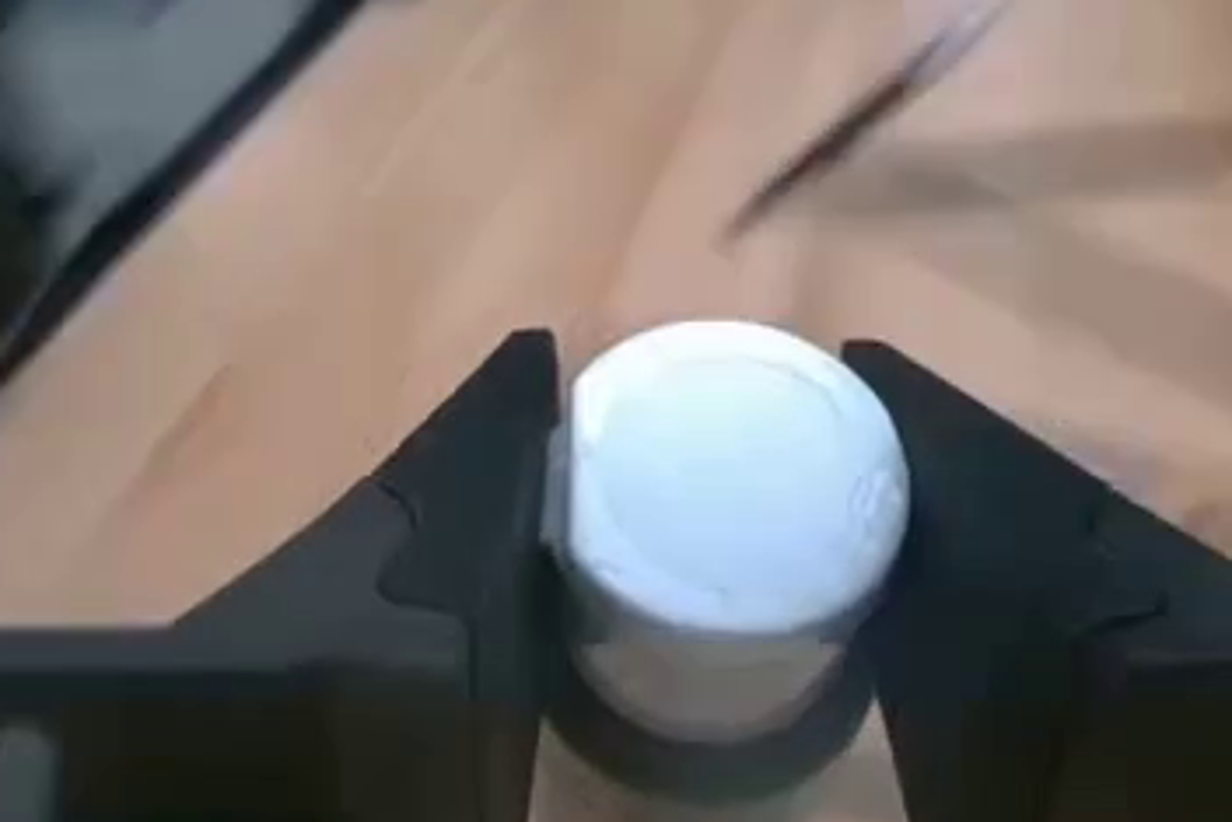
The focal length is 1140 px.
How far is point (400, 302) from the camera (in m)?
0.318
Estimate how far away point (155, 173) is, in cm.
38.0
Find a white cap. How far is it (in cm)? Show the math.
Position in the image: (736, 498)
Opposite edges: (560, 544), (906, 471)
Size in the image = √((906 − 560)² + (544 − 471)²) = 354 px
Real size ≈ 2.7 cm
Distance from the camera = focal length × real size / size in the image = 1140 × 2.7 / 354 = 8.7 cm
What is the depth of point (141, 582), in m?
0.250
